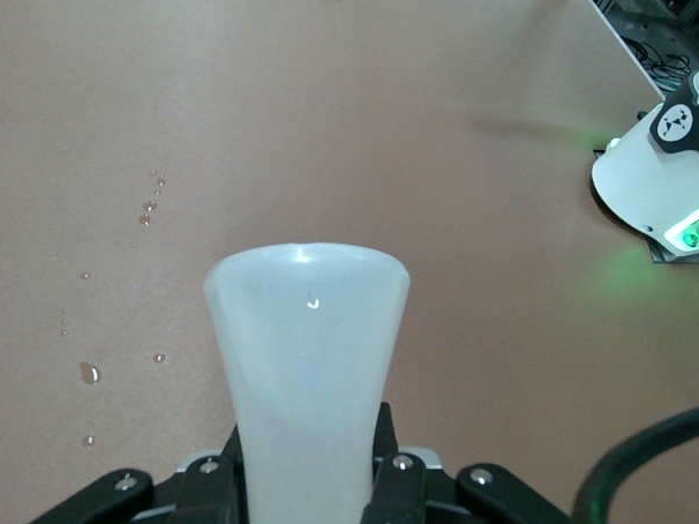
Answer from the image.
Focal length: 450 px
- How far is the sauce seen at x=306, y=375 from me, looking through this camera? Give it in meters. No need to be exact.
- Looks like 0.12 m.
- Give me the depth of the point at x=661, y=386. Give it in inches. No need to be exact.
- 17 in from the camera.
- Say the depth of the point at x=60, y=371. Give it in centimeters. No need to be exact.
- Looks like 33 cm.
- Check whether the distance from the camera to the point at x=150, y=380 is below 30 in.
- yes
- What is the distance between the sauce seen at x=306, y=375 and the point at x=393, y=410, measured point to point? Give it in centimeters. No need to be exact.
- I get 26 cm.
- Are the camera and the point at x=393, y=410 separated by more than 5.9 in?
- yes
